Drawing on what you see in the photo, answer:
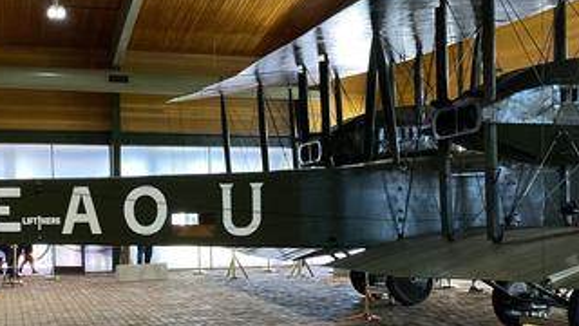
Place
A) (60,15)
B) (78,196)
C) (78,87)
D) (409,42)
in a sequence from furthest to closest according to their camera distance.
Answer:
(78,87)
(60,15)
(409,42)
(78,196)

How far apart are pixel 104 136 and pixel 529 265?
15.5 metres

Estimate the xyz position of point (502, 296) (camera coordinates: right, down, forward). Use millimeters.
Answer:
(2385, 1488, 8641)

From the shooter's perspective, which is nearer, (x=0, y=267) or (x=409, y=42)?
(x=409, y=42)

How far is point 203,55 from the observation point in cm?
2015

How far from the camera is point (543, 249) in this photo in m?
6.40

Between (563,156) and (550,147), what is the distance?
1261mm

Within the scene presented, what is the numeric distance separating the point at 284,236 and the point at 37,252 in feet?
39.9

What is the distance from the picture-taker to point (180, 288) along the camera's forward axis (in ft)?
47.5

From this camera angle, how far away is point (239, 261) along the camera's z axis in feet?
62.5

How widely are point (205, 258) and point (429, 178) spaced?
1203 centimetres

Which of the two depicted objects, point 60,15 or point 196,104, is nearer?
point 60,15

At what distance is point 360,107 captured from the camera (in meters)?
21.2

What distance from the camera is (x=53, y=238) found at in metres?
8.04

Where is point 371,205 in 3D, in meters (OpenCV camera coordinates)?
(0.96, 0.49, 8.96)

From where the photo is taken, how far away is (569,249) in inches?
240

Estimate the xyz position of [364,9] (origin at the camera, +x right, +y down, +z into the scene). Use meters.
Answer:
(0.84, -1.70, 8.48)

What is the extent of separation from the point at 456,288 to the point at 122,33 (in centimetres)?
912

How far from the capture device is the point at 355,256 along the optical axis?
8.70m

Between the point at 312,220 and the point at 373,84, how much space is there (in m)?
1.74

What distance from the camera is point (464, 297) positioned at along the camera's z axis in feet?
40.0

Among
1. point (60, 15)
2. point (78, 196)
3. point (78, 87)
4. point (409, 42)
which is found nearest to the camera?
point (78, 196)

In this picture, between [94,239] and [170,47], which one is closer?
[94,239]
